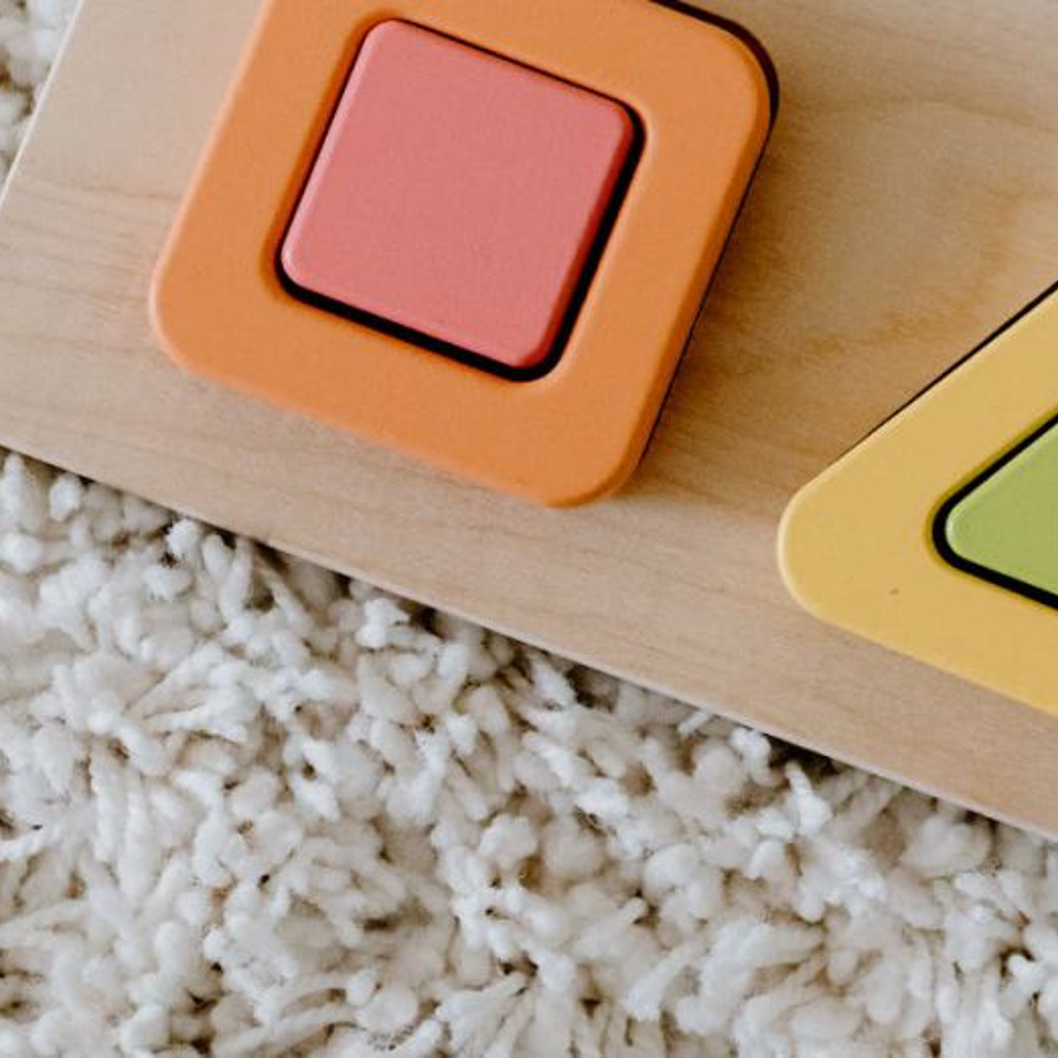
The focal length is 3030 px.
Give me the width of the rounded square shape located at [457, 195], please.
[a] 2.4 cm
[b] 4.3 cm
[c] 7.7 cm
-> b
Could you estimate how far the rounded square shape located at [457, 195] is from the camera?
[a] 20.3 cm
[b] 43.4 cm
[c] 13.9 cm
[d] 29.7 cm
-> b
